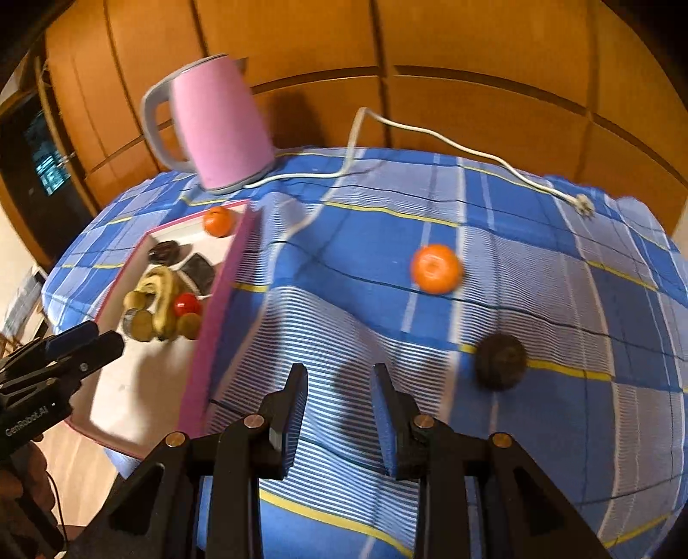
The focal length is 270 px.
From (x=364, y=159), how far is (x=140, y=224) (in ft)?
1.521

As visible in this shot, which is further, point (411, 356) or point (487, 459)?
point (411, 356)

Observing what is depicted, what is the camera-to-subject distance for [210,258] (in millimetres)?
282

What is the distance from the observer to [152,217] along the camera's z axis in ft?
1.385

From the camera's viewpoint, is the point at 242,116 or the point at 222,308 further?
the point at 242,116

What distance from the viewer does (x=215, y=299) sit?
201 millimetres

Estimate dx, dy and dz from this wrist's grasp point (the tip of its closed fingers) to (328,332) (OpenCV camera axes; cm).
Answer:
(-0.8, -1.5, 4.5)

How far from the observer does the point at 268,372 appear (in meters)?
0.184

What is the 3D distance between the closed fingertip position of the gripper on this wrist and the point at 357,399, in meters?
0.027

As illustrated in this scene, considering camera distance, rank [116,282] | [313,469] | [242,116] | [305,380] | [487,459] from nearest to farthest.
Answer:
[487,459] < [305,380] < [313,469] < [116,282] < [242,116]

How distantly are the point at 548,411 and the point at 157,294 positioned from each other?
1.166 ft

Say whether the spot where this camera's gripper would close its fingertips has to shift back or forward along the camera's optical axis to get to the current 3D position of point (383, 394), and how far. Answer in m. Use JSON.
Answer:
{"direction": "back", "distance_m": 0.033}

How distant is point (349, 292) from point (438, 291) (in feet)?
0.247

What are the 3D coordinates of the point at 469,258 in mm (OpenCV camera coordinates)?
(130, -42, 237)

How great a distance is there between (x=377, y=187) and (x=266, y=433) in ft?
1.084

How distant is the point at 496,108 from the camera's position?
29.8 cm

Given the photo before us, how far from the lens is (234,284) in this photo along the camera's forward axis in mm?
246

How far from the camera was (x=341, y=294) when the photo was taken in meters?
0.225

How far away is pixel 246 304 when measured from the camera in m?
0.229

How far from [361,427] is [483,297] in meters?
0.154

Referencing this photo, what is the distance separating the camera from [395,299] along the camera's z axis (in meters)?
0.218

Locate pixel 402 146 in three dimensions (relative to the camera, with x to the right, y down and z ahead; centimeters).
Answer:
(12.2, -29.4, 43.4)

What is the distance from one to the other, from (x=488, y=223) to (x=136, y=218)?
662mm

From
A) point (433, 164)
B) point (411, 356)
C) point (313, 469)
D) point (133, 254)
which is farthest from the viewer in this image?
point (433, 164)

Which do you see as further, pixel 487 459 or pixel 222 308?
pixel 222 308

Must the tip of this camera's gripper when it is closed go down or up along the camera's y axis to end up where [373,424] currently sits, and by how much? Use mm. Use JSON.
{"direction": "down", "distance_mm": 31}

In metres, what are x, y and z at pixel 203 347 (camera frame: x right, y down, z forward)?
(-0.101, 0.035, 0.177)
